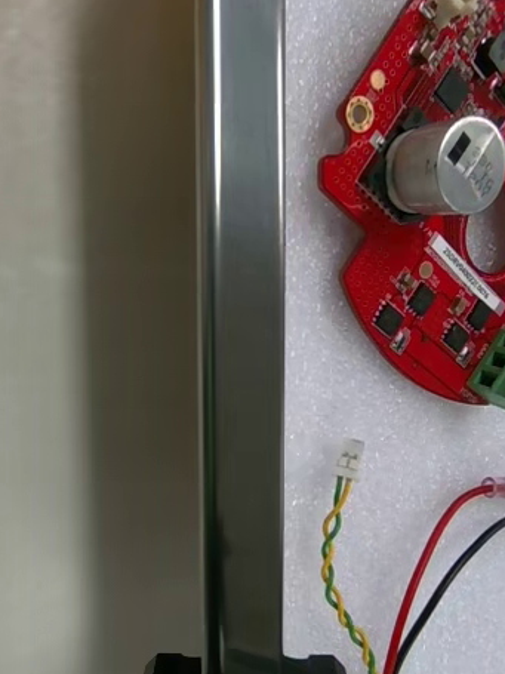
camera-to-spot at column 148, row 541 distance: 0.123 m
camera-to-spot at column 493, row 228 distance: 0.164 m
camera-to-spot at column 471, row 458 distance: 0.168 m
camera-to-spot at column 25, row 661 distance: 0.112 m
